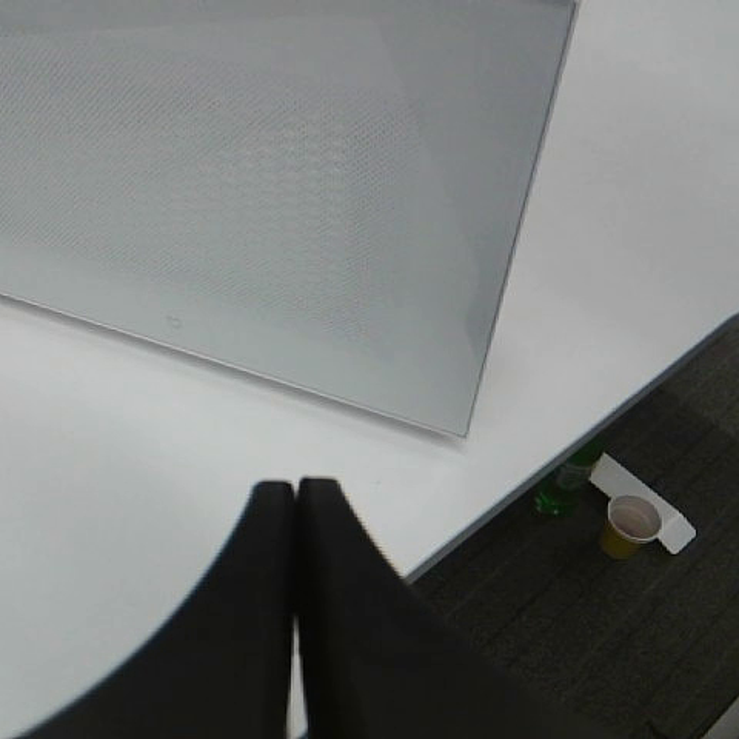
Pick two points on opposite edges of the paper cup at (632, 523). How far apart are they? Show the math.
Real span ≈ 9.3 cm
Opposite edges: (624, 557), (639, 497)
Apparent span = √((639 - 624)² + (557 - 497)²) = 62 px
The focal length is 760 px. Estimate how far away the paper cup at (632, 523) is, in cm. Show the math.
Depth = focal length · real span / apparent span = 760 · 9.3 / 62 = 114.0 cm
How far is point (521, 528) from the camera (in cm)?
119.8
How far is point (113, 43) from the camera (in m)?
0.299
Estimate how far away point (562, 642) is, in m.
1.081
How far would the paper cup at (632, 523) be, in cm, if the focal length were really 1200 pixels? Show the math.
Depth = focal length · real span / apparent span = 1200 · 9.3 / 62 = 180.0 cm
